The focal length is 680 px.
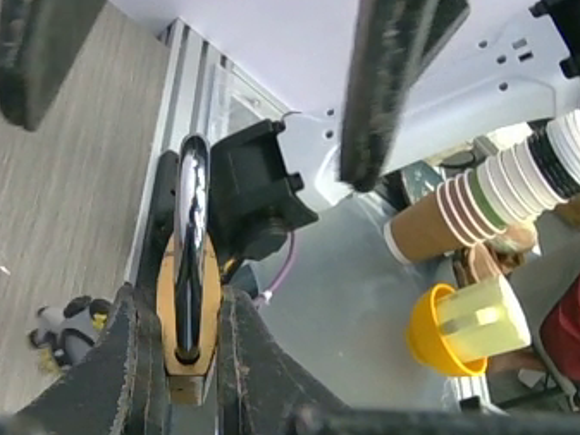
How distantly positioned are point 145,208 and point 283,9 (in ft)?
1.040

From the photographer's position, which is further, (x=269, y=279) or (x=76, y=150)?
(x=269, y=279)

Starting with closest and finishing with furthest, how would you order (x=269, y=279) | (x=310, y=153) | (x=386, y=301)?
1. (x=310, y=153)
2. (x=269, y=279)
3. (x=386, y=301)

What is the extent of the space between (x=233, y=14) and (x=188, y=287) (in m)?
0.695

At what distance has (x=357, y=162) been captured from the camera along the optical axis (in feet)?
0.334

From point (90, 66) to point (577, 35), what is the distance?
0.405 m

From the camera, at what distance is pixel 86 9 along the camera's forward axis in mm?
122

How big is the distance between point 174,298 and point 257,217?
369 mm

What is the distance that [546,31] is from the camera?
0.433 meters

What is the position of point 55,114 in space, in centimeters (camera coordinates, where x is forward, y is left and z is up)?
(55.1, 19.8, 8.7)

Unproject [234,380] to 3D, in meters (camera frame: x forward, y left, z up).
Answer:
(0.091, 0.008, -0.022)

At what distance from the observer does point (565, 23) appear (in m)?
0.429

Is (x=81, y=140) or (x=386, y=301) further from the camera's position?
(x=386, y=301)

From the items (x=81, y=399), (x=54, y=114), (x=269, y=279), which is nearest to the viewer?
(x=81, y=399)

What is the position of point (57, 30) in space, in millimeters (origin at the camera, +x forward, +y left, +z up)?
(106, 38, 31)

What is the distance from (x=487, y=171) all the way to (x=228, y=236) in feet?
1.434

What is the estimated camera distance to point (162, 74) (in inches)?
27.54

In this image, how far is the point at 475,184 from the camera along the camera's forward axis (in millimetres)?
841

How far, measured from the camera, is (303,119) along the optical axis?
19.50 inches

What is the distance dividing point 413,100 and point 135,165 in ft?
0.850

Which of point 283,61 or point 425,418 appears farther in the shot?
point 283,61

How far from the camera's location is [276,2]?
2.510ft

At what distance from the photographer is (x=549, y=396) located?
268.2 cm
